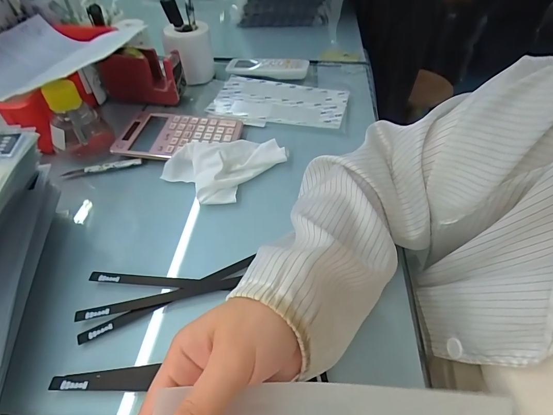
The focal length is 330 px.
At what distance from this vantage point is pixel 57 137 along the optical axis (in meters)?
0.455

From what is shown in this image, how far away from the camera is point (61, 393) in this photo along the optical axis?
273 mm

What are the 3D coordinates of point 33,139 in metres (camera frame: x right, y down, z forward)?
(-0.252, -0.070, 0.342)

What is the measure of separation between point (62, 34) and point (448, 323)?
0.797 metres

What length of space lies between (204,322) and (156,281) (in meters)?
0.176

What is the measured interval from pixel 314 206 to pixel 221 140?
260mm

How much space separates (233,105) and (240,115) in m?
0.038

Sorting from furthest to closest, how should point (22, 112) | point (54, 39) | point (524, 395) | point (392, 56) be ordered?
point (392, 56) → point (54, 39) → point (22, 112) → point (524, 395)

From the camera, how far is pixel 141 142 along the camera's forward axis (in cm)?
50.5

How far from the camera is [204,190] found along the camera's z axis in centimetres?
42.0

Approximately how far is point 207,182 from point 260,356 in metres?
0.285

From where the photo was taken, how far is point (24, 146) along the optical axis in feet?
1.089

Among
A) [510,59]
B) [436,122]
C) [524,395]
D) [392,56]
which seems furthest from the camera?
[510,59]

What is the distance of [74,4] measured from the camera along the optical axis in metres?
0.698

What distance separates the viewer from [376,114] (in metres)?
0.583

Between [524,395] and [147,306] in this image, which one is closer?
[524,395]

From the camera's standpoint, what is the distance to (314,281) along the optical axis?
198mm

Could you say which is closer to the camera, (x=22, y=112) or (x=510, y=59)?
(x=22, y=112)

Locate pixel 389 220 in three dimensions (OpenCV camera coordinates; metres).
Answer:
(0.106, 0.012, 0.313)

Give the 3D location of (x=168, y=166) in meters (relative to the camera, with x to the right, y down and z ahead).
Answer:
(-0.147, -0.056, 0.453)

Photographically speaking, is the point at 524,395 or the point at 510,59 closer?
the point at 524,395

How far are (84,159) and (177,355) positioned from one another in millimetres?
400

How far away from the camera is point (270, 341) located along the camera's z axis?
0.175 m
